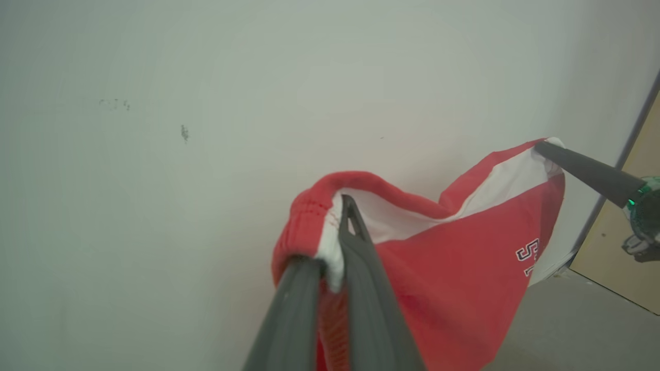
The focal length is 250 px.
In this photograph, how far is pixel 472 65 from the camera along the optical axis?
11.18 inches

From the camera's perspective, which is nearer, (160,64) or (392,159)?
(160,64)

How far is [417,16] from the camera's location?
223 mm

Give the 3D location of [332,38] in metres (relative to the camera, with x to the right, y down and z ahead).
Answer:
(0.000, -0.120, 0.188)

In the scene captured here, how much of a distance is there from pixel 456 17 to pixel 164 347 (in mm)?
407

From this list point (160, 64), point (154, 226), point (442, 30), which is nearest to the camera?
point (160, 64)

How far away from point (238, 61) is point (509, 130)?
15.90 inches

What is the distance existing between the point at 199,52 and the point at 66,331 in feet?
0.672

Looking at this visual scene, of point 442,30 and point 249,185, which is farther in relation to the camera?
point 442,30

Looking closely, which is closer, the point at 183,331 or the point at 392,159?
the point at 183,331

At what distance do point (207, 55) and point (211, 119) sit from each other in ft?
0.125

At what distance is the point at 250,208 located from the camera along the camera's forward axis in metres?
0.200

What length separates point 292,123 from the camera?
0.195m

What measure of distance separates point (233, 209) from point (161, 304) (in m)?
0.091

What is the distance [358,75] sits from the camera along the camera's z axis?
21.1 cm

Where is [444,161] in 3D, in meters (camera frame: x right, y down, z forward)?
(0.142, -0.045, 0.317)

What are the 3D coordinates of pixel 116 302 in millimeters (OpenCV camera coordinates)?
(-152, 75, 169)

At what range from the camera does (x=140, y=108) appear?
5.62 inches

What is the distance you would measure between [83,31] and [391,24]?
0.688ft

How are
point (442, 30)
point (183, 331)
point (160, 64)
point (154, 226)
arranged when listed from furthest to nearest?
1. point (442, 30)
2. point (183, 331)
3. point (154, 226)
4. point (160, 64)

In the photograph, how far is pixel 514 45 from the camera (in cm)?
31.7

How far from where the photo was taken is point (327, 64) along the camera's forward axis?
0.193 m

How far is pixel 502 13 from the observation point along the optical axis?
28.3 cm
